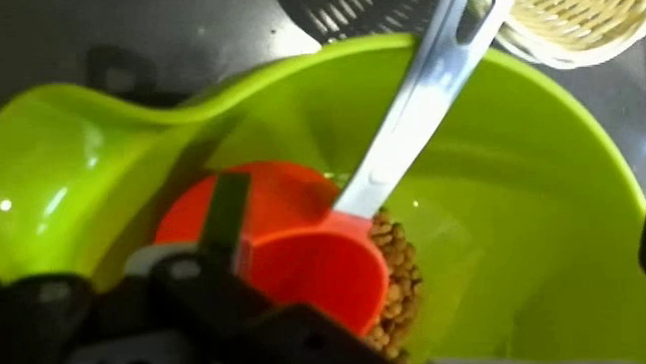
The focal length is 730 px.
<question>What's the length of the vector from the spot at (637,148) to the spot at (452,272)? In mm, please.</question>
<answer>138</answer>
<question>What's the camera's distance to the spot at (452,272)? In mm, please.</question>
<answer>267</answer>
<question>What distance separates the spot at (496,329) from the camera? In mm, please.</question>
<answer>265</answer>
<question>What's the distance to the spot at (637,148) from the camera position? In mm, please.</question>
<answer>347</answer>
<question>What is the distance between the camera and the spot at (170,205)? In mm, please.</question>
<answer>192</answer>
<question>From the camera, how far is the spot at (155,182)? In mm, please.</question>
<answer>184</answer>
